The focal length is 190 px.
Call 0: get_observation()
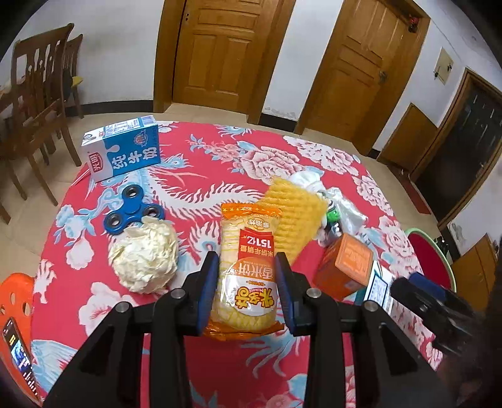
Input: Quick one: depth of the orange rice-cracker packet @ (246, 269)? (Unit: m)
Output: about 0.109 m
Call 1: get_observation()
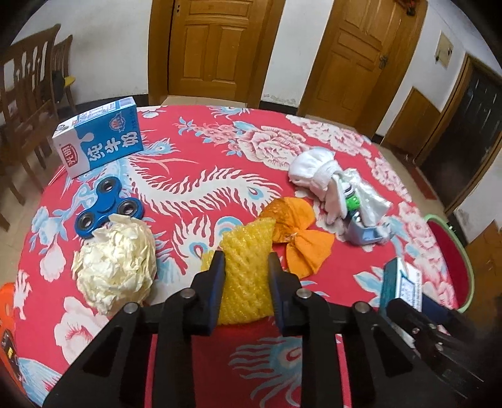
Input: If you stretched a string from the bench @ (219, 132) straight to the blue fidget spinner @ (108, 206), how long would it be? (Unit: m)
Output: about 0.178 m
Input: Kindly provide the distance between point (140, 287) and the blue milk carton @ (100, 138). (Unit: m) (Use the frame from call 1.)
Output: about 0.175 m
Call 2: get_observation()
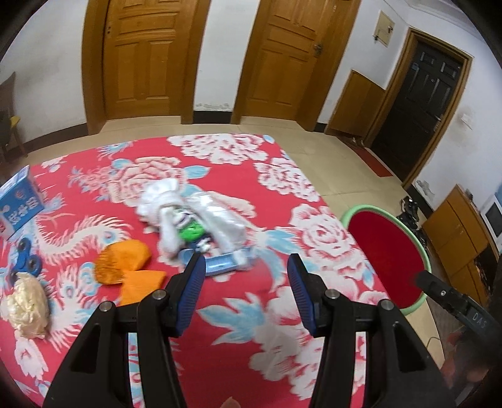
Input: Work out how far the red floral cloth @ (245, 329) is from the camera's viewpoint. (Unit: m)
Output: about 0.146 m
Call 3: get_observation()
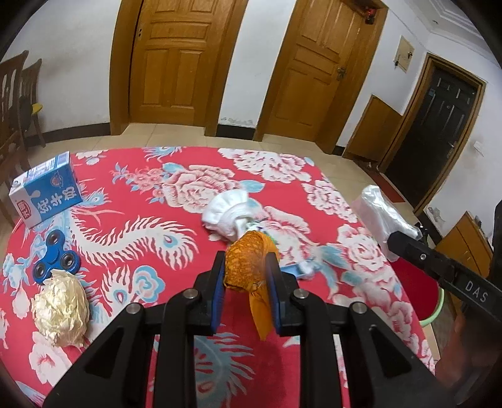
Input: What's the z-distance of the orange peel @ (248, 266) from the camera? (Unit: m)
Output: about 0.109 m
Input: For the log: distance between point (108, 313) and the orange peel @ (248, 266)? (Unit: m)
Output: about 0.140 m
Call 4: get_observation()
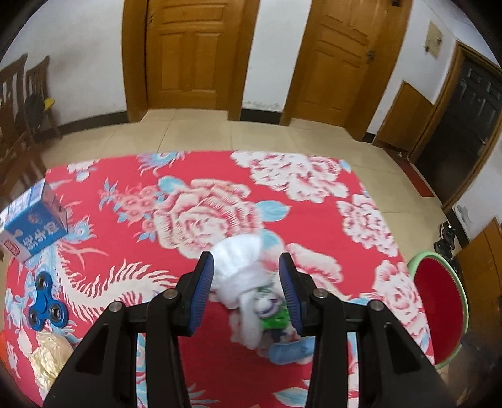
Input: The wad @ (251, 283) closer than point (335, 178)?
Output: yes
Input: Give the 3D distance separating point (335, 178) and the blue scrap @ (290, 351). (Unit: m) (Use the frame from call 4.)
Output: about 0.258 m
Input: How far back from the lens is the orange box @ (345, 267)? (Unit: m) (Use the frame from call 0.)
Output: about 0.157 m
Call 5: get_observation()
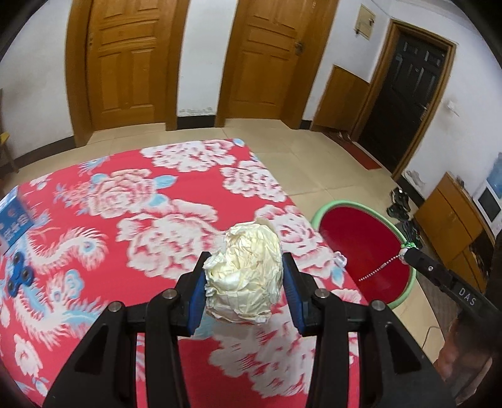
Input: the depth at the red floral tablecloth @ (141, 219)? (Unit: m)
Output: about 0.223 m
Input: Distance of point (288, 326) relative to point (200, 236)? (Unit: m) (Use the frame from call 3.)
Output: about 0.162 m
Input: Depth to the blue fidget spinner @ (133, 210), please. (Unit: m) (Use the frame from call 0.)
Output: about 0.184 m
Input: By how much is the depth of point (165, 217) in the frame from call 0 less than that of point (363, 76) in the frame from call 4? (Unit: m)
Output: 1.180 m
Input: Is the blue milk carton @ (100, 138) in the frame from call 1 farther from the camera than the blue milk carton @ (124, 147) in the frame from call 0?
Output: no
